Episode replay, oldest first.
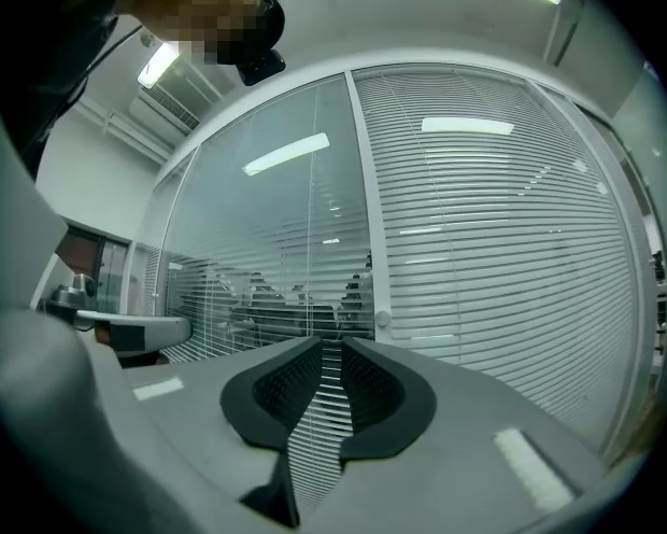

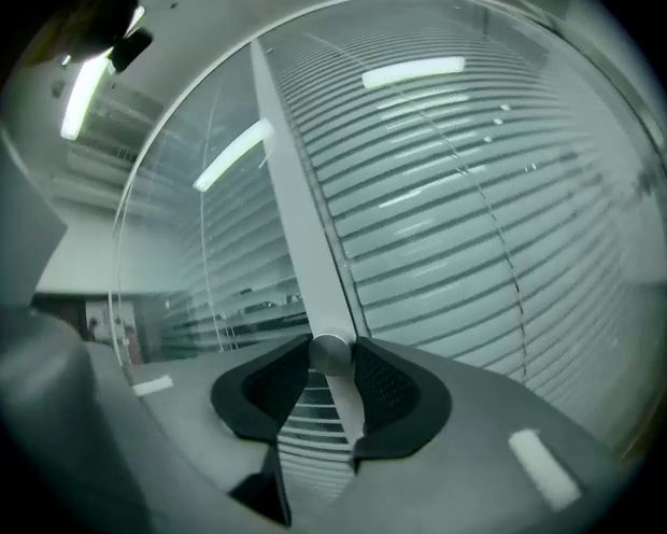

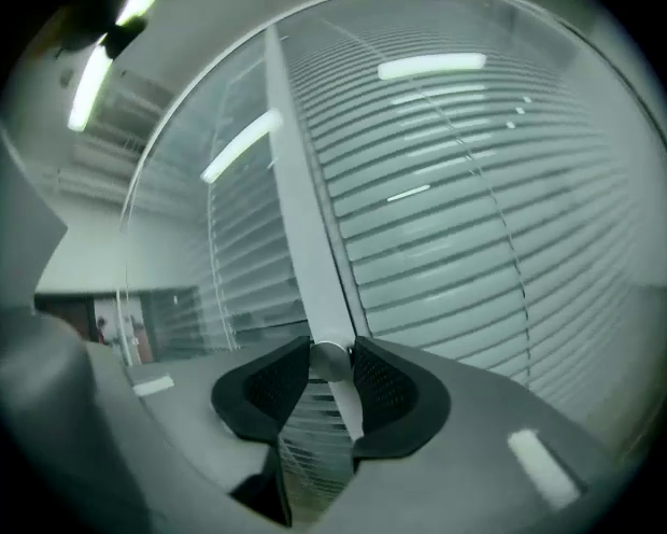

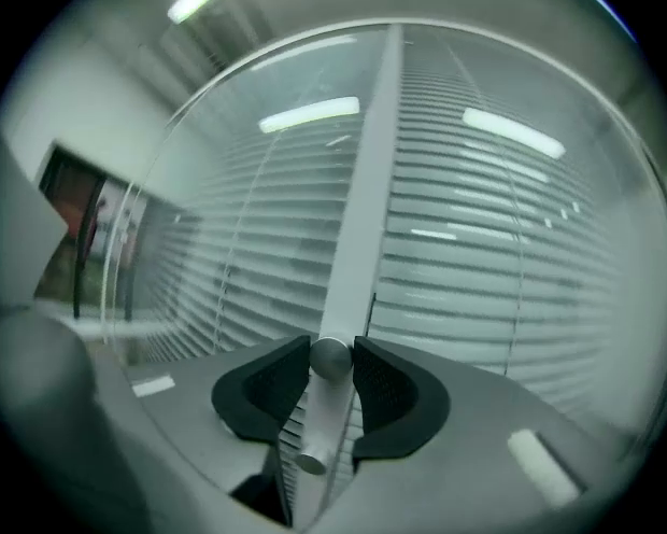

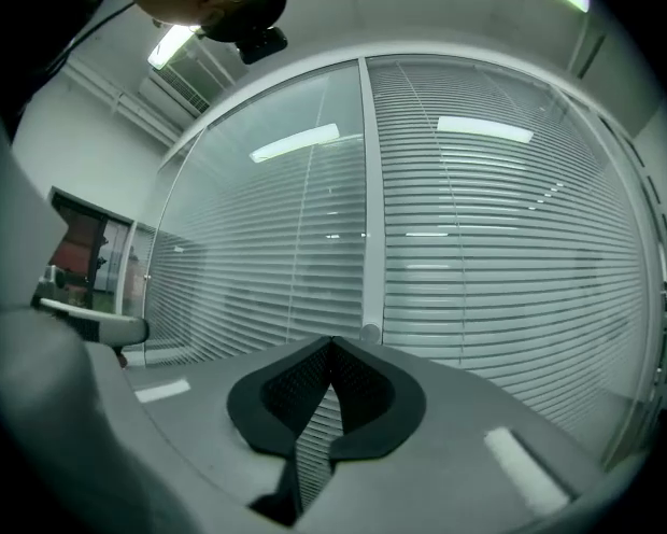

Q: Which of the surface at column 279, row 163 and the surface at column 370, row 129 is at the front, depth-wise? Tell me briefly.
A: The surface at column 370, row 129 is closer to the camera.
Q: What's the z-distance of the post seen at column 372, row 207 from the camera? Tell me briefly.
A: 298 mm.
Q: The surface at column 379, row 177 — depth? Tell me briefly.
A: Depth: 303 mm.
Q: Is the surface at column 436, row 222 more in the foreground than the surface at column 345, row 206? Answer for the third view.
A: yes
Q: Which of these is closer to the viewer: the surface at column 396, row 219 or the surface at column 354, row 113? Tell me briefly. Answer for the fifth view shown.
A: Should be the surface at column 396, row 219.
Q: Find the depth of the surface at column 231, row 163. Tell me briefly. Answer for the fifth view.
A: I'd estimate 536 mm.
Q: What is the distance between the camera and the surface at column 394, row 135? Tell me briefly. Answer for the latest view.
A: The surface at column 394, row 135 sits about 331 mm away.
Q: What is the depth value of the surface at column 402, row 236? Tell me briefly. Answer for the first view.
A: About 334 mm from the camera.
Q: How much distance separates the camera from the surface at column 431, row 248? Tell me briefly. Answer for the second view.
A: It's 147 mm away.
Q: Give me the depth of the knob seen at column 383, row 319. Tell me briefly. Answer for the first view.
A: 301 mm.
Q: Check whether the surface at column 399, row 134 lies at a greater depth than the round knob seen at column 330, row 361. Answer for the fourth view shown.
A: yes
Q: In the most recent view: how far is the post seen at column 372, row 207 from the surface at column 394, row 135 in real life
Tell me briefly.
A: My estimate is 237 mm.
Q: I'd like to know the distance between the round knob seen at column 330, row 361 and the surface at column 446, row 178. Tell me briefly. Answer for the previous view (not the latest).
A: Roughly 202 mm in a straight line.
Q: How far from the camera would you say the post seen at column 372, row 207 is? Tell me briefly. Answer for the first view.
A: 349 mm, roughly.
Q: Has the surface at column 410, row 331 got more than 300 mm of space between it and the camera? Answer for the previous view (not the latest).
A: no
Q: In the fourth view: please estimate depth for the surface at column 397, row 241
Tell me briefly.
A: Roughly 139 mm.
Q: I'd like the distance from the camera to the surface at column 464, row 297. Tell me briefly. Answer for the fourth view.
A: It's about 115 mm away.
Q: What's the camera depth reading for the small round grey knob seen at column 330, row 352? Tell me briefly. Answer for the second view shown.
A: Roughly 104 mm.
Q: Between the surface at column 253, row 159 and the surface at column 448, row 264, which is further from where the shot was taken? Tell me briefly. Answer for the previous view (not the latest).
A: My answer is the surface at column 253, row 159.
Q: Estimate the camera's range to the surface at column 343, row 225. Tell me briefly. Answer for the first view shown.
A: Looks like 389 mm.
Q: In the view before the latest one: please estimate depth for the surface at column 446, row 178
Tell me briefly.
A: Depth: 133 mm.
